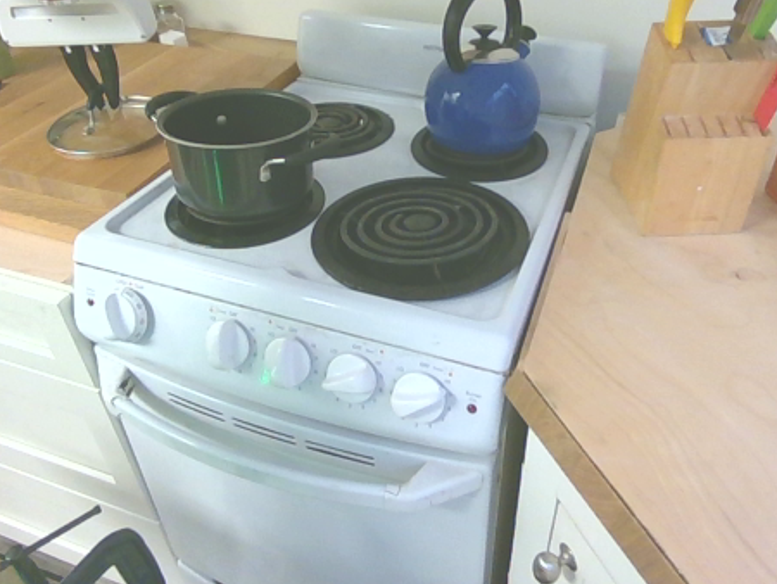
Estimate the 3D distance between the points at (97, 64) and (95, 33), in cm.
4.9
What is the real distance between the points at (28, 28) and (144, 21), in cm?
15.5
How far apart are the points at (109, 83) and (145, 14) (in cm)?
11.9
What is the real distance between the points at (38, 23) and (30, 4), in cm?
2.4
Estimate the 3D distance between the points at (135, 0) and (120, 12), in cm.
2.6
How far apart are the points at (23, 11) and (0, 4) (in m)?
0.03
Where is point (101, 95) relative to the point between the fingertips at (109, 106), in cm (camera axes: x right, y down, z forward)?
-1.0, -1.4, -0.4
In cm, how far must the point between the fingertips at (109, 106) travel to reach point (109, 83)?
4.5
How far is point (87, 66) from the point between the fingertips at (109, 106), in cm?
6.0
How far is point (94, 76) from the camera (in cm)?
91.1
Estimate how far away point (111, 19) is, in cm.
83.1
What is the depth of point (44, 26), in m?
0.85
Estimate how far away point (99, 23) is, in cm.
83.5
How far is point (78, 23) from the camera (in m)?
0.84
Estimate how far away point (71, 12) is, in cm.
83.3
